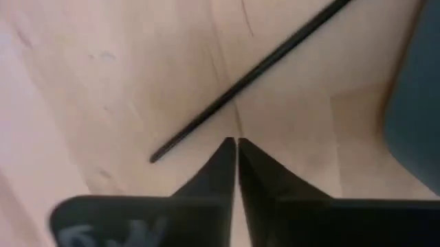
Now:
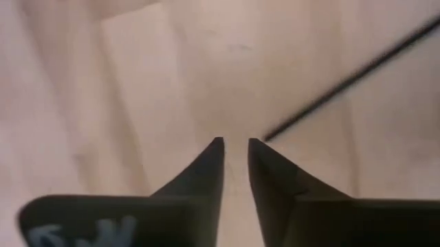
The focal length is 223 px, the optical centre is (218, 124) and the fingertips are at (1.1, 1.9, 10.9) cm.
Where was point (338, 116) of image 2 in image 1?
[231, 126]
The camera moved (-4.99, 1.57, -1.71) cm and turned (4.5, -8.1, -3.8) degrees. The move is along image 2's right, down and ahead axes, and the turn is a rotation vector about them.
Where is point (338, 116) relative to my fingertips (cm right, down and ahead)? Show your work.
Same point in image 1: (231, 126)
Lens distortion: small
Without the rotation = (231, 126) rotated by (-4.5, 8.1, 3.8) degrees = (262, 146)
Parallax in x = 262 - 338 = -76 px
Pixels from centre = 262 - 218 = 44 px
Depth = (focal length * move right - pixels from centre * move ahead) / parallax = (223 * (-4.99) - 44 * (-1.71)) / (-76) = (-1112.77 - (-75.24)) / (-76) = -1037.53 / (-76) = 13.7 cm
Right of the camera = (x - centre x) * depth / focal length = (338 - 218) * 13.7 / 223 = 7.4 cm
Down from the camera = (y - centre y) * depth / focal length = (116 - 124) * 13.7 / 223 = -0.5 cm
Offset = (right, down, depth) - fingertips = (7.4, -0.5, 13.7) - (1.1, 1.9, 10.9) = (6.3, -2.4, 2.8) cm
If I closed now, would that point be between the fingertips? no
